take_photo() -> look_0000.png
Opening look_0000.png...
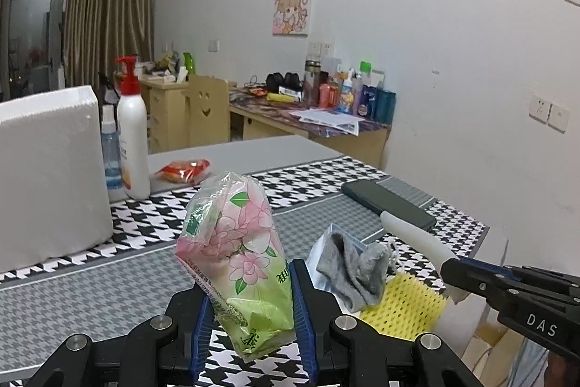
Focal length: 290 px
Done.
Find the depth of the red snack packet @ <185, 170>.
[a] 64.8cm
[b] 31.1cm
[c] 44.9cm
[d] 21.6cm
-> c
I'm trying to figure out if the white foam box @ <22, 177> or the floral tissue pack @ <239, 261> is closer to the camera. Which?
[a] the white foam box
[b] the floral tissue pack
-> b
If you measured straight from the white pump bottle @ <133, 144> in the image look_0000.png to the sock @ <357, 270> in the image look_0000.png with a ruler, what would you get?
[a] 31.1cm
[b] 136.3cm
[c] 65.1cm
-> a
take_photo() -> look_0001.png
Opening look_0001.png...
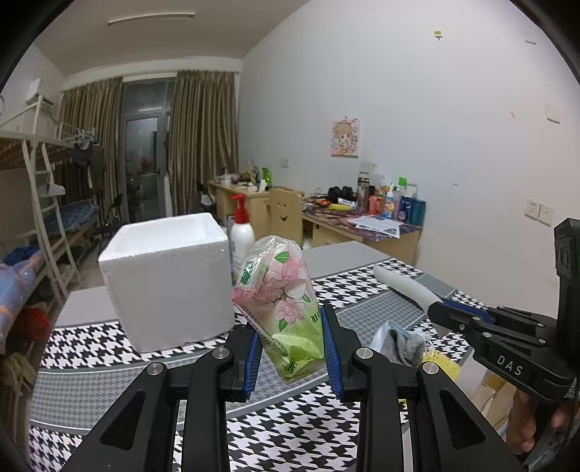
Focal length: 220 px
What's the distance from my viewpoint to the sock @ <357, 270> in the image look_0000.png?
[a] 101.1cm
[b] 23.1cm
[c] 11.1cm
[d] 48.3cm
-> b
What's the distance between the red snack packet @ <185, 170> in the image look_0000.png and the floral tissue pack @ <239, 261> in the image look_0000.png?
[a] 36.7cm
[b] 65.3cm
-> a
